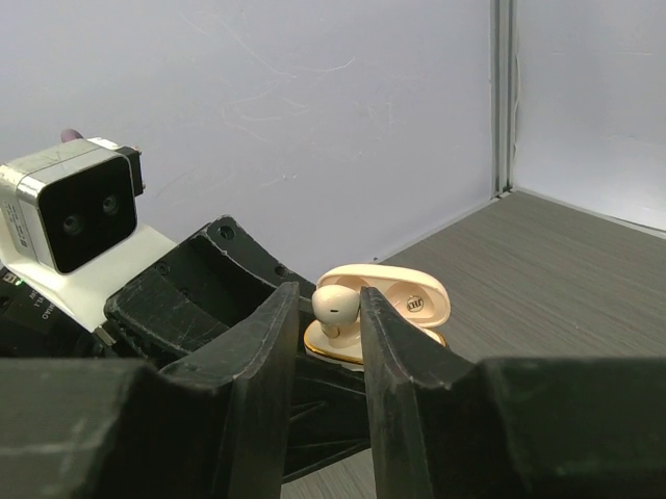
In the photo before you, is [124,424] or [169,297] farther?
[169,297]

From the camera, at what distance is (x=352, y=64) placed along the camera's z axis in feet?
1.92

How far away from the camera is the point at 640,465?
2.9cm

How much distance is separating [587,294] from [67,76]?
660mm

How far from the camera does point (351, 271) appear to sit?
0.504 ft

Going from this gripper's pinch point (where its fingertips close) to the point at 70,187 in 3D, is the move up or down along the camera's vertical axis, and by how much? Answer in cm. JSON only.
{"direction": "up", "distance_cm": 4.0}

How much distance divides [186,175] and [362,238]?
31.6cm

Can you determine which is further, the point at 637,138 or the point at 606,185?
the point at 606,185

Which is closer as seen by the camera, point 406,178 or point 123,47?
point 123,47

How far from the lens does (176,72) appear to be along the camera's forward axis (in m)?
0.48

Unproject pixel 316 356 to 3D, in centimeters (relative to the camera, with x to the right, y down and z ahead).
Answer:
(-0.7, 4.1, 15.6)

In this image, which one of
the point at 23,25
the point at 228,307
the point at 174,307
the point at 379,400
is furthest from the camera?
the point at 23,25

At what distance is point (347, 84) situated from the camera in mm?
594

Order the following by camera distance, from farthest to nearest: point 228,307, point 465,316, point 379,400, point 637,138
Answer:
point 637,138 > point 465,316 > point 228,307 > point 379,400

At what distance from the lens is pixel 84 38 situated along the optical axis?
1.405 ft

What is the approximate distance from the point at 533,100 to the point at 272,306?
0.74 m

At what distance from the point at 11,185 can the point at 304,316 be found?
0.377ft

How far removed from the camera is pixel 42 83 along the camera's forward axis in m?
0.43

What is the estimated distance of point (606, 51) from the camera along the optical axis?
575 millimetres

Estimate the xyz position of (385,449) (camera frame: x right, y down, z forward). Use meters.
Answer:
(0.011, 0.042, 0.085)

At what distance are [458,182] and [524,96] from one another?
0.612 ft

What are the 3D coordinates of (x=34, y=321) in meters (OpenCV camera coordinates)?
(-0.139, 0.034, 0.187)

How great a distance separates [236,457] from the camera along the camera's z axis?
2.55 inches

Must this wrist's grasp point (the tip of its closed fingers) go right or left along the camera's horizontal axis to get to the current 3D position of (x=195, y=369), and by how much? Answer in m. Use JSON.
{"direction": "left", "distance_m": 0.023}

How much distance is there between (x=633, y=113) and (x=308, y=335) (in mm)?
646

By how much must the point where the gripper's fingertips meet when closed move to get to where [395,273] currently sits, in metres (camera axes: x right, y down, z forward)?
(0.026, -0.009, 0.003)

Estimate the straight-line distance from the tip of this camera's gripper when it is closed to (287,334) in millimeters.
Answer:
28
